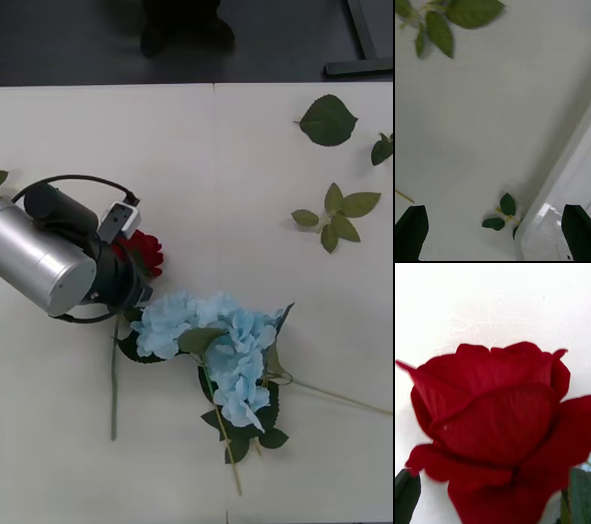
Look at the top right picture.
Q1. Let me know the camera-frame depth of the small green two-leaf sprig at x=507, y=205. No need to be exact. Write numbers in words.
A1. two hundred fifty-seven millimetres

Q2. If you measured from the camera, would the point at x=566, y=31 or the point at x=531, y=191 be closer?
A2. the point at x=566, y=31

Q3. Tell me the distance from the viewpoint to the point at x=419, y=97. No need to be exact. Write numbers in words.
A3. two hundred fifty-six millimetres

